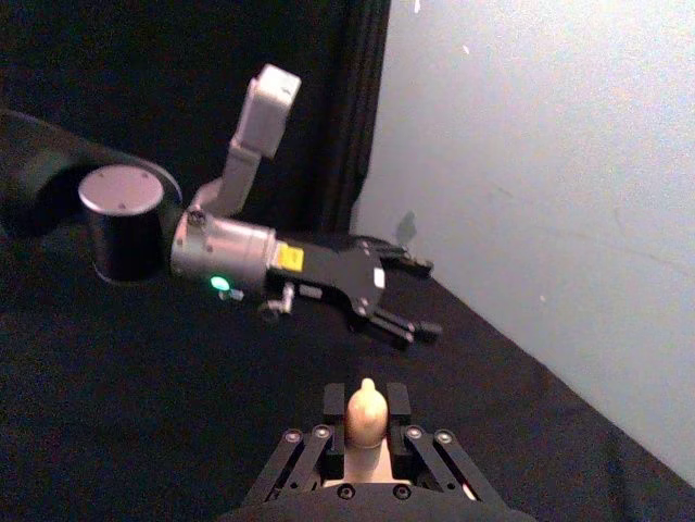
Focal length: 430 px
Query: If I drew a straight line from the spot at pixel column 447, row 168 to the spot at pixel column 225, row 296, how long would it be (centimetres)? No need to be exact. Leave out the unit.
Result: 48
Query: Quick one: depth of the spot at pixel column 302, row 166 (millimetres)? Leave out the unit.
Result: 969
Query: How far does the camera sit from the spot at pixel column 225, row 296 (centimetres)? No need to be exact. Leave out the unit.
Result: 38
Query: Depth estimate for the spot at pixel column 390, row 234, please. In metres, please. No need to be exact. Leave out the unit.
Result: 0.89
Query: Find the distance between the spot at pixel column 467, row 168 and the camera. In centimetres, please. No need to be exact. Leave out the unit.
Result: 68
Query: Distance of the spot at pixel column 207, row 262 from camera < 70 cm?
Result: Yes.
